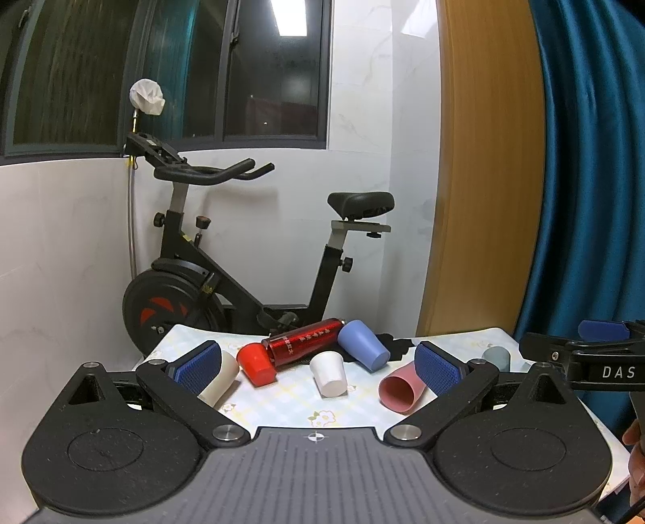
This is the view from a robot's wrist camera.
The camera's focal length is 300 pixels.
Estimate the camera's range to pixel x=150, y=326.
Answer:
About 104.1 cm
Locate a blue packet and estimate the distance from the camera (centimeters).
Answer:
No blue packet visible
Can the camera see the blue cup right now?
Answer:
Yes
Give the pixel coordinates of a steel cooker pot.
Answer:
Not in the image
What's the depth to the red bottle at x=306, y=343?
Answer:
About 57.6 cm
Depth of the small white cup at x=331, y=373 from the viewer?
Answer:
About 48.3 cm
